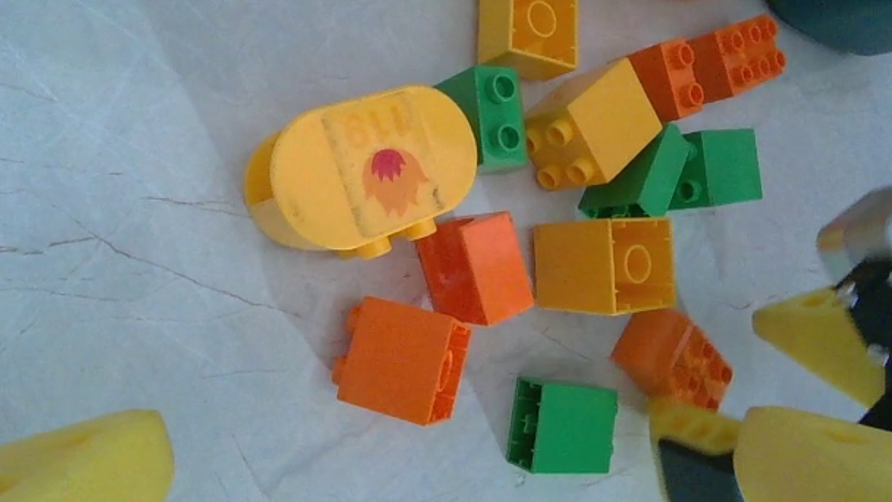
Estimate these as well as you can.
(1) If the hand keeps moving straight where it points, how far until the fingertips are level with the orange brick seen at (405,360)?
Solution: Roughly 64 mm
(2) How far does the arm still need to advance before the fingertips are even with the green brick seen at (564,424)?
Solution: Roughly 86 mm
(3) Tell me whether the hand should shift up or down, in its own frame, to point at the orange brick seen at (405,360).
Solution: Down
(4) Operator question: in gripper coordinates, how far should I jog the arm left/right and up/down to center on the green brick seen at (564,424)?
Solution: 41 mm right, then 84 mm down
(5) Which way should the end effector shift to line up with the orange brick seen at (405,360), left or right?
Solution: Left
